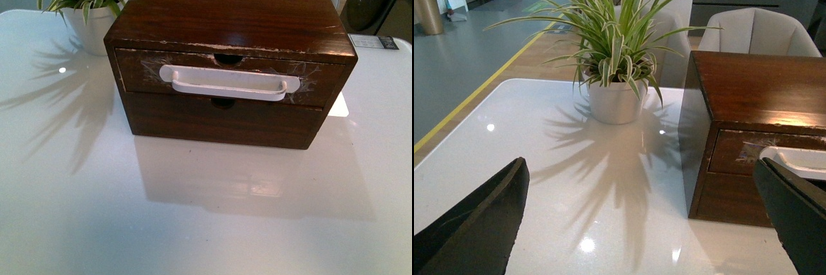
Give the lateral move that would center the gripper on the drawer seen at (x=741, y=151).
a. 16.7 cm to the right b. 16.7 cm to the left
-> a.
What is the remaining forward travel for the fingers to reach the drawer seen at (x=741, y=151)?
a. 11.8 cm b. 22.7 cm
-> b.
